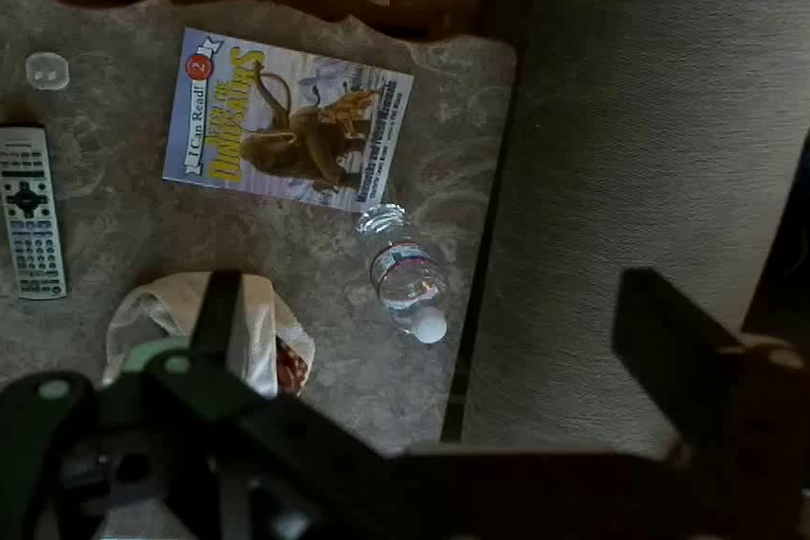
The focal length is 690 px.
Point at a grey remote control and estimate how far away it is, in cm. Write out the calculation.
Pixel: (29, 218)
Endpoints: (5, 215), (55, 208)
Size in the image = √((55 − 5)² + (215 − 208)²) = 50 px
Real size ≈ 5.1 cm
Distance from the camera = focal length × real size / size in the image = 690 × 5.1 / 50 = 70.4 cm
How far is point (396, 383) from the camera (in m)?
0.83
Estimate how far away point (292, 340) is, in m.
0.74
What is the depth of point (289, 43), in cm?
70.0
